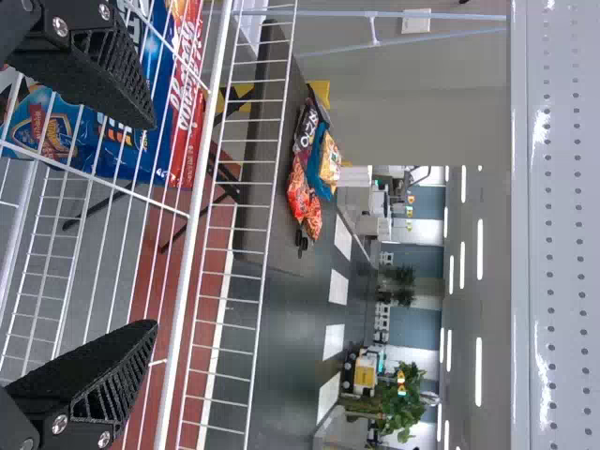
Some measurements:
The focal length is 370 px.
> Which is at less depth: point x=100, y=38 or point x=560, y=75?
point x=100, y=38
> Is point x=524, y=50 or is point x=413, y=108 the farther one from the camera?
point x=413, y=108
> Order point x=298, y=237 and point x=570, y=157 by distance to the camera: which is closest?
point x=570, y=157
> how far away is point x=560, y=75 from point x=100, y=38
around 40.7 centimetres
